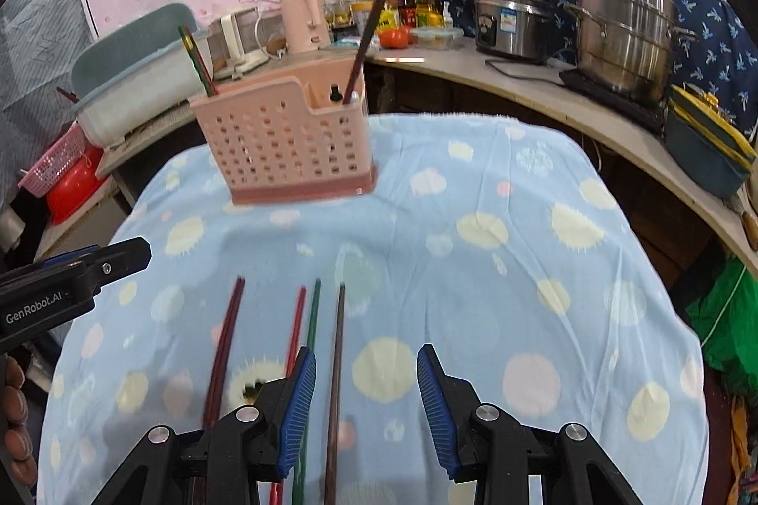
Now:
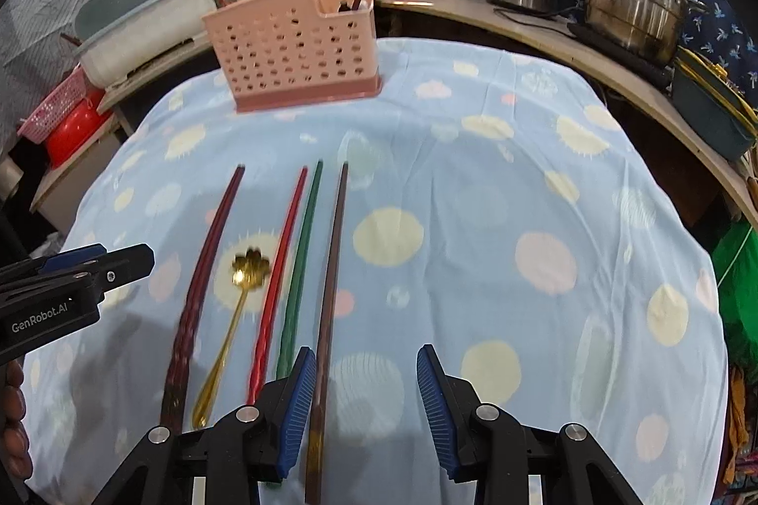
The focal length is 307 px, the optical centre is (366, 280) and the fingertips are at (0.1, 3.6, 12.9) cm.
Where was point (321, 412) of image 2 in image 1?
out of view
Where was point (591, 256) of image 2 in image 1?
[576, 370]
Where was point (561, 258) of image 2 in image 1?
[547, 379]
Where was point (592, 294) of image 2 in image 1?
[573, 409]
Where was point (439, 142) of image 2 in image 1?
[434, 257]
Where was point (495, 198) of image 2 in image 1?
[487, 321]
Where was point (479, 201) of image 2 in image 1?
[471, 326]
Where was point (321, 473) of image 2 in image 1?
out of view
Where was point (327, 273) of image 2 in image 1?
[331, 401]
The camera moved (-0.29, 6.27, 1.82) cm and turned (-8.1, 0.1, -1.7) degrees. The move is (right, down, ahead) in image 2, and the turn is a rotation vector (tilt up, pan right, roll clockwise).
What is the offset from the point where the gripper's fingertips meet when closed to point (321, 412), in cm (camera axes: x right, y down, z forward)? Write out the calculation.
In image 1: out of view, so can't triangulate
Depth ≈ 14.6 cm
Right of the camera ≈ -2.3 cm
Down from the camera ≈ 6.8 cm
Offset = (right, down, depth) − fingertips = (-2.3, 6.8, 14.6) − (0.1, 3.6, 12.9) = (-2.4, 3.2, 1.7) cm
Between the fingers? no
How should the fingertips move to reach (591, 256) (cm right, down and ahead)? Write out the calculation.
In image 1: (576, 370)
Lens distortion: too large to triangulate
Depth ≈ 17.3 cm
Right of the camera ≈ 15.9 cm
Down from the camera ≈ -1.7 cm
Offset = (right, down, depth) − fingertips = (15.9, -1.7, 17.3) − (0.1, 3.6, 12.9) = (15.8, -5.3, 4.4) cm
Between the fingers? no
